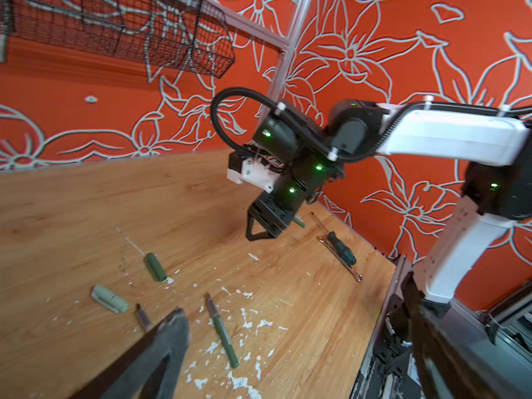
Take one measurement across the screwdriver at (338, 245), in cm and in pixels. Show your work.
Real size: about 19.3 cm
Edges: (312, 217), (355, 263)
Apparent size = sqrt((355 - 312)^2 + (263 - 217)^2) = 63 px
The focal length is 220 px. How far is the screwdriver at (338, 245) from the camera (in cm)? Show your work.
Distance from the camera = focal length * real size / apparent size = 220 * 19.3 / 63 = 67.4 cm
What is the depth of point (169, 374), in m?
0.087
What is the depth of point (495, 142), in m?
0.286
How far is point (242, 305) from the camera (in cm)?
42.4
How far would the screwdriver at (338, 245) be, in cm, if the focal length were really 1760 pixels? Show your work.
Distance from the camera = focal length * real size / apparent size = 1760 * 19.3 / 63 = 539.2 cm
